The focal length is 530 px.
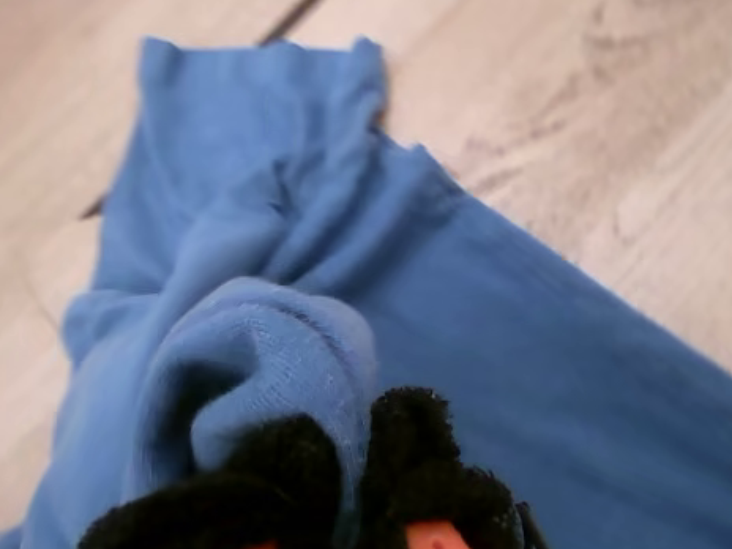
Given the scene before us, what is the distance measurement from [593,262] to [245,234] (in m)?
0.155

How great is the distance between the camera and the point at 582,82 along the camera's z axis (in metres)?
0.261

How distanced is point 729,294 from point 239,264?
0.663 feet

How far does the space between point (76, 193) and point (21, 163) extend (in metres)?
0.058

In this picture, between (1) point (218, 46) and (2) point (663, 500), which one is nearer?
(2) point (663, 500)

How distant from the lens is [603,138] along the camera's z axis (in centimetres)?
25.2

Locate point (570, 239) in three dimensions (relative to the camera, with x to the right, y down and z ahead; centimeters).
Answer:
(8.8, -1.6, 24.3)

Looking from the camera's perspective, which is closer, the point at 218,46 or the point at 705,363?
the point at 705,363

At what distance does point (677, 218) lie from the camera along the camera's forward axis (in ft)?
0.773

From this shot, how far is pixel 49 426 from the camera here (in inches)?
11.02

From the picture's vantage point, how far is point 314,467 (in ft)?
0.290

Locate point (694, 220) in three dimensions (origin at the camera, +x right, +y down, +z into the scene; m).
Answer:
(0.134, -0.023, 0.234)

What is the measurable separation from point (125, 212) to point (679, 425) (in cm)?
28.1

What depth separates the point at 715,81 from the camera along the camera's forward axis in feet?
0.809

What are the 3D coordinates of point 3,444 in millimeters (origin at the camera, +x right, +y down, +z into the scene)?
(-198, 93, 284)

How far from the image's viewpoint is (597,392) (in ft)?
0.737

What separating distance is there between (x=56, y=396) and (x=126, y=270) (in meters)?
0.078

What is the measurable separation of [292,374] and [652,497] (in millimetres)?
167

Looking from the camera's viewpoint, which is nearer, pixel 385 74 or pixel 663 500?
pixel 663 500

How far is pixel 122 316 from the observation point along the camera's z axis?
0.848 feet

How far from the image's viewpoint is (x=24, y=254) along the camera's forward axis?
31.5 centimetres
